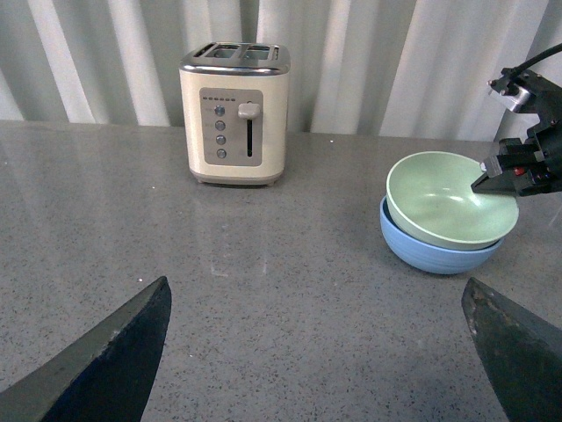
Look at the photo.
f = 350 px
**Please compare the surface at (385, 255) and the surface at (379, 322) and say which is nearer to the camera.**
the surface at (379, 322)

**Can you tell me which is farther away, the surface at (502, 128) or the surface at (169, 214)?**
the surface at (502, 128)

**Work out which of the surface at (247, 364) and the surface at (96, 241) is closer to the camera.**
the surface at (247, 364)

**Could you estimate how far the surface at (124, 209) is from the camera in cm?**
~48.9 centimetres

